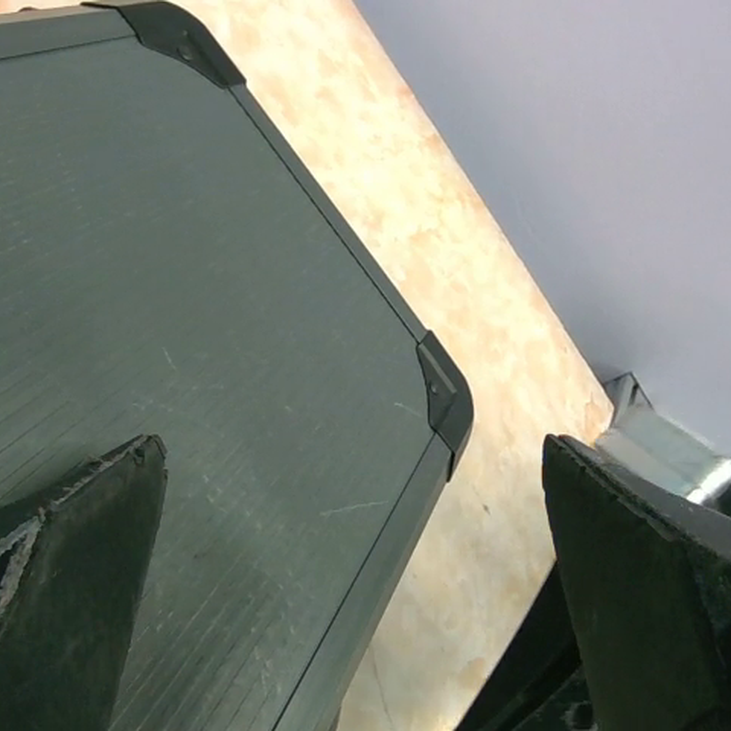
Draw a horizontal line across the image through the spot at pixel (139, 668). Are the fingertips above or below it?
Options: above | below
above
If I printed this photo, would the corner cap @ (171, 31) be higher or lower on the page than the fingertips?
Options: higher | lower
higher
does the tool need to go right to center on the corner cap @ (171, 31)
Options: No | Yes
No
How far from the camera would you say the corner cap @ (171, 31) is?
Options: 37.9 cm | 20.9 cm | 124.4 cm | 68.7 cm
20.9 cm
